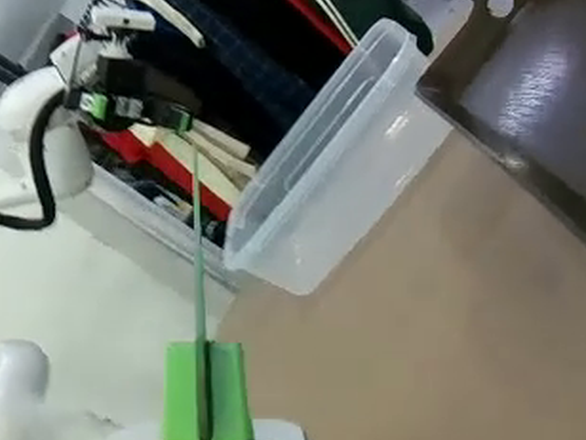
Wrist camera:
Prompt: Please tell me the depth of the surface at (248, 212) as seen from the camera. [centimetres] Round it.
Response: 90

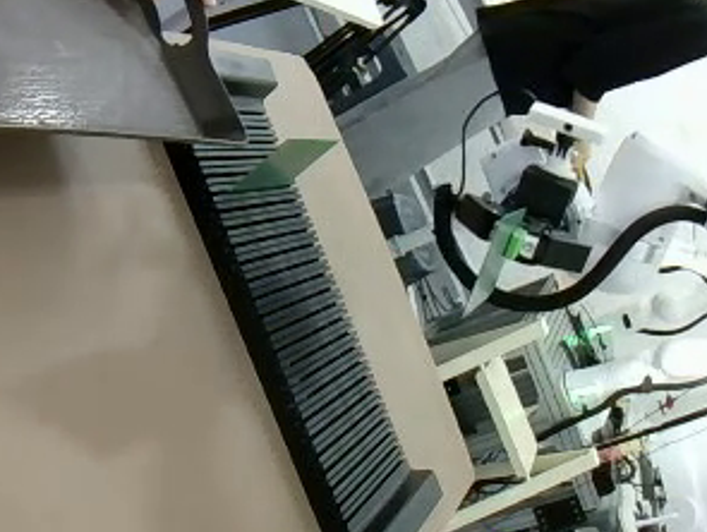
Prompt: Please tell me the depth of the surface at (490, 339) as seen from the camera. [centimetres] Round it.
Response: 231

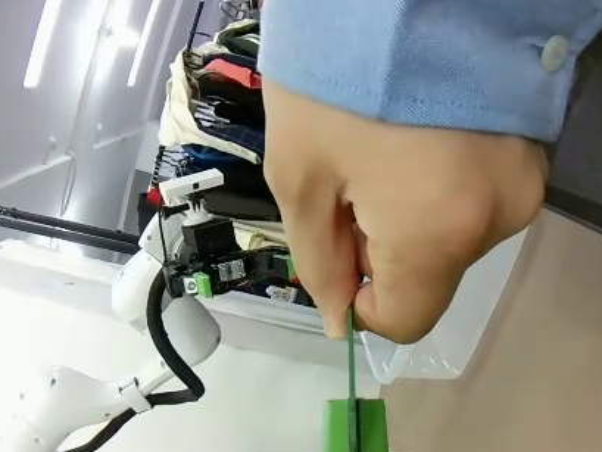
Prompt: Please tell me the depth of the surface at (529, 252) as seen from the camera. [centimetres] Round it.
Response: 53

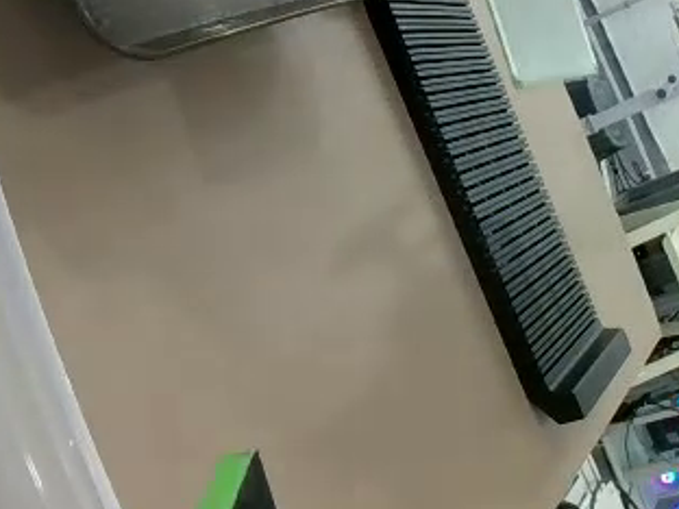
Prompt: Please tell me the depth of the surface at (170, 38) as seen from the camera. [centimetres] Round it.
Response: 42

